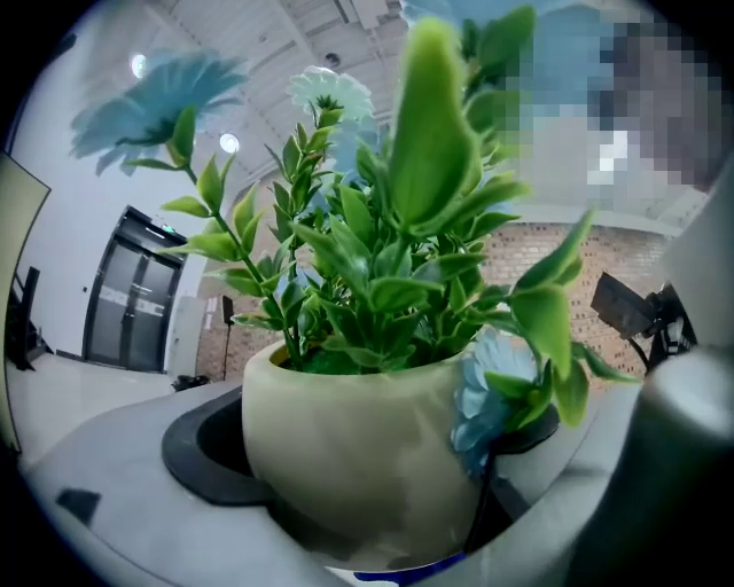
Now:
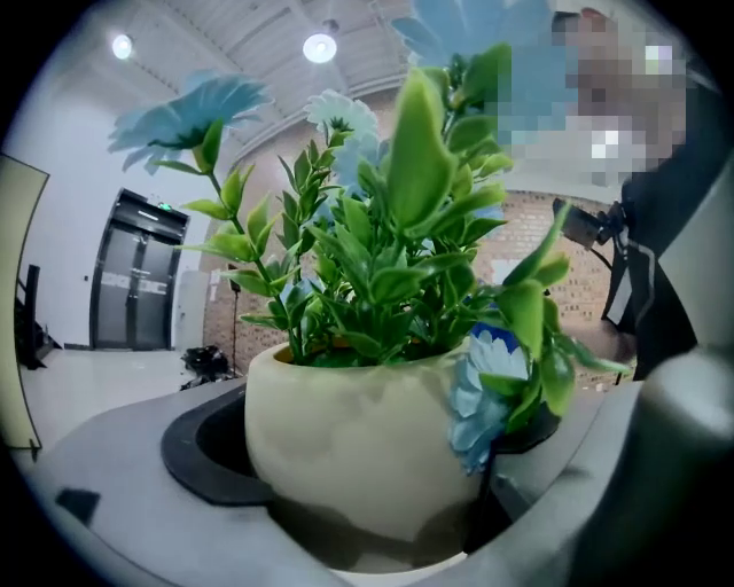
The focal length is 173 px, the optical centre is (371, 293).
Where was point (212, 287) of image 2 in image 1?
[208, 315]
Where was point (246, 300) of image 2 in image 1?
[239, 333]
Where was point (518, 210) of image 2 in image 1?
[519, 243]
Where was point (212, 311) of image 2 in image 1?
[206, 339]
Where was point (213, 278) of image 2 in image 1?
[210, 306]
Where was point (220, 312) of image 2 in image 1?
[214, 342]
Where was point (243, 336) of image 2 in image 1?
[233, 369]
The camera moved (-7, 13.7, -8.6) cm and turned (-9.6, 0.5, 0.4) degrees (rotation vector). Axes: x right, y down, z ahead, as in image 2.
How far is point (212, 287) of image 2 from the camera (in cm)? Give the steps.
Same point in image 1: (208, 315)
Lens distortion: too large to triangulate
Estimated depth ≈ 295.4 cm
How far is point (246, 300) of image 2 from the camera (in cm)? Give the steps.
Same point in image 1: (239, 333)
Lens distortion: too large to triangulate
Estimated depth ≈ 246.6 cm
